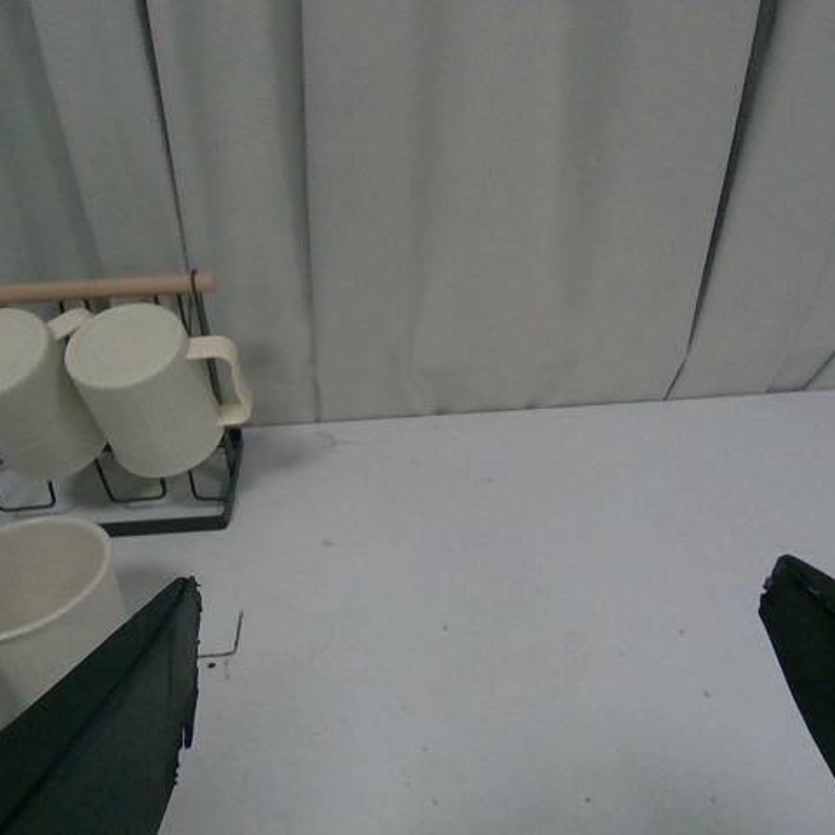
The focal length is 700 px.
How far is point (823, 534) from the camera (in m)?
0.505
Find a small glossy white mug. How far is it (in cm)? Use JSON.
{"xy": [26, 595], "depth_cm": 40.5}
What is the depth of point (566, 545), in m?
0.500
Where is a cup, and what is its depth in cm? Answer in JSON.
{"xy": [140, 374], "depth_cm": 41.9}
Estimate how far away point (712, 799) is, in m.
0.335
